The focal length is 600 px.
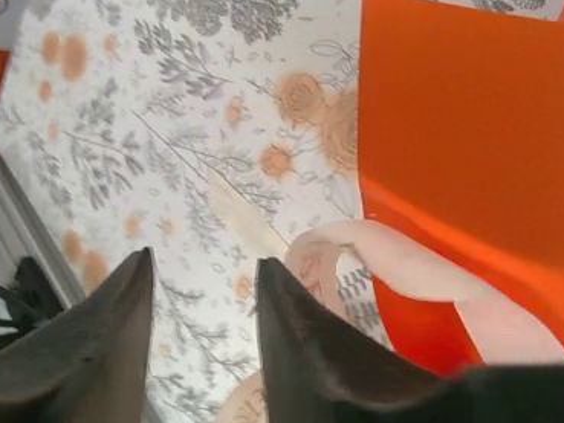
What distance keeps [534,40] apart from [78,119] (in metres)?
0.425

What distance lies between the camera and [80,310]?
0.330ft

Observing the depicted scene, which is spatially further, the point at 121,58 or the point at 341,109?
the point at 121,58

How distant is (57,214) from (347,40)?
318 mm

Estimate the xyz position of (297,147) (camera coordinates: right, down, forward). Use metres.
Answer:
(0.008, -0.036, 0.341)

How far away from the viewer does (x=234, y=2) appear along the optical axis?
0.364 m

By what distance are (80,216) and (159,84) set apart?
14.6 centimetres

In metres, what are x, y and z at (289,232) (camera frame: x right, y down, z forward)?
(0.003, 0.012, 0.348)

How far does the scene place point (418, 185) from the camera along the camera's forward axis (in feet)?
0.530

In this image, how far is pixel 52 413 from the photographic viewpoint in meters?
0.061

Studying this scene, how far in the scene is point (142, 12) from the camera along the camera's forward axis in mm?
422

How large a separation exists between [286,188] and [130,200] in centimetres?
15.1

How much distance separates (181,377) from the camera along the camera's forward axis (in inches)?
16.39

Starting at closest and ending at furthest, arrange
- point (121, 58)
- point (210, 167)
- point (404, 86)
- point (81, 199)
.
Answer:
point (404, 86), point (210, 167), point (121, 58), point (81, 199)

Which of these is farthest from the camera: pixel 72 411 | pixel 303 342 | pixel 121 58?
pixel 121 58

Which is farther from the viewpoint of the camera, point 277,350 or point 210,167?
point 210,167

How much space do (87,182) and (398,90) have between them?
15.17 inches

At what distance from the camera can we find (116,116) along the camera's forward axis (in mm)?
448

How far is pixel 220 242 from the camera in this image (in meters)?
0.384

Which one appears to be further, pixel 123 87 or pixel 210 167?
pixel 123 87

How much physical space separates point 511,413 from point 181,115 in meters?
0.382

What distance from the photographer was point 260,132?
358mm

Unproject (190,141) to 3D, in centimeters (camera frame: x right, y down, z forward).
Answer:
(-6.2, -4.7, 39.7)
